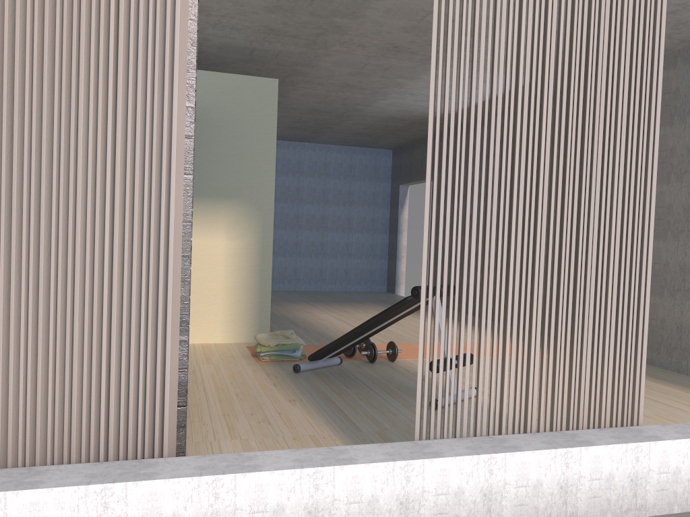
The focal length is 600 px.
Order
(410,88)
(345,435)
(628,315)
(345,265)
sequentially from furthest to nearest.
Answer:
(345,265) → (410,88) → (345,435) → (628,315)

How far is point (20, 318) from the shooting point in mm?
1948

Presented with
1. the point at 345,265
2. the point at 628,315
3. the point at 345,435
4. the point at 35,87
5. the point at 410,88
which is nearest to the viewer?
the point at 35,87

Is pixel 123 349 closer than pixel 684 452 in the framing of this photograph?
Yes

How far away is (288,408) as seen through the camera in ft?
11.8

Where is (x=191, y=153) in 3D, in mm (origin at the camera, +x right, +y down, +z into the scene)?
(-654, -447, 2548)

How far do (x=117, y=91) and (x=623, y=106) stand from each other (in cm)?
204

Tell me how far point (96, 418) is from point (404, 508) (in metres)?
1.11

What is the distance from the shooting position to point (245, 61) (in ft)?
19.7

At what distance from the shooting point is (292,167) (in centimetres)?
1106

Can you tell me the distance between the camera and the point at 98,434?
2.03 m

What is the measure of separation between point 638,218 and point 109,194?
2174 millimetres

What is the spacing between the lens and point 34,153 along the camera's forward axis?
1.91 metres

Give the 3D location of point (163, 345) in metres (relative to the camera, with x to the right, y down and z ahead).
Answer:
(-0.63, 0.30, 2.08)

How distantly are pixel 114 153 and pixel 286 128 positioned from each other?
7932 mm

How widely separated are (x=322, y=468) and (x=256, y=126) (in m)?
4.16

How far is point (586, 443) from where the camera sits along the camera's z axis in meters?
2.37

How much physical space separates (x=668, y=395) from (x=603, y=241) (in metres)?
2.31

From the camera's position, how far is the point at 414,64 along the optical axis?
5870 mm

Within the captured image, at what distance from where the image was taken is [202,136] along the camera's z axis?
548 cm

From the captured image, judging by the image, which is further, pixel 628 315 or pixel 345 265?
pixel 345 265

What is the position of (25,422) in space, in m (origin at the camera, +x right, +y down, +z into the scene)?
(-1.05, 0.54, 1.96)

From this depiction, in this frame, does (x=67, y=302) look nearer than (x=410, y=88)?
Yes
